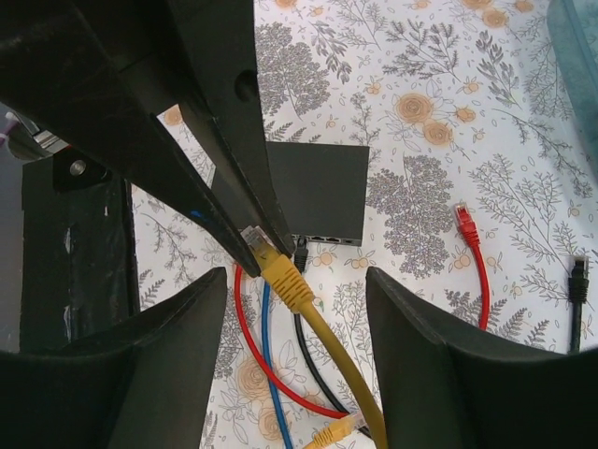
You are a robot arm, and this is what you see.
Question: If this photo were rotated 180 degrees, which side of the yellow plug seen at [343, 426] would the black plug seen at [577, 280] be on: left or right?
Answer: left

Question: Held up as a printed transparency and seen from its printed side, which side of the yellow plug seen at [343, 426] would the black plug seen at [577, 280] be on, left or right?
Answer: right

